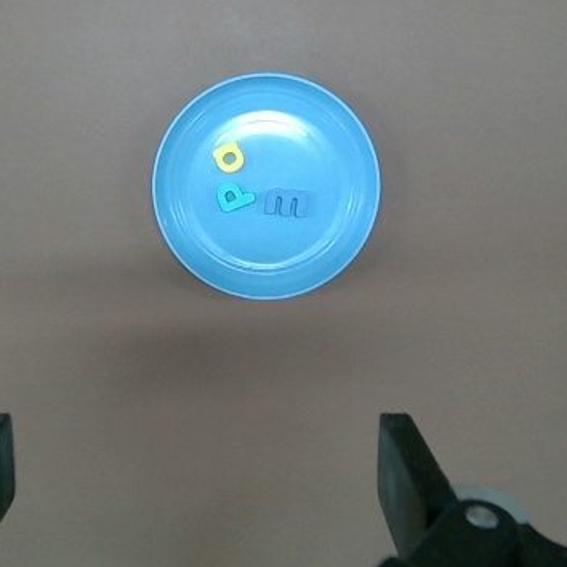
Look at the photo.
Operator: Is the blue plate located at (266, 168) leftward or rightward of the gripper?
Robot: I'm going with right.
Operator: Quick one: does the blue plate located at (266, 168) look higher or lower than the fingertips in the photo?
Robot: The blue plate located at (266, 168) is higher in the photo.
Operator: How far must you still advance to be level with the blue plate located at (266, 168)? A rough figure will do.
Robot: Approximately 40 centimetres.
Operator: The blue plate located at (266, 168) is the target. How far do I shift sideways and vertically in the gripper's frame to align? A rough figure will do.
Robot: Move the gripper 4 centimetres to the right and 5 centimetres up.
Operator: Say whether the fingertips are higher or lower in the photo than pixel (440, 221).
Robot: In the photo, the fingertips appear lower than pixel (440, 221).
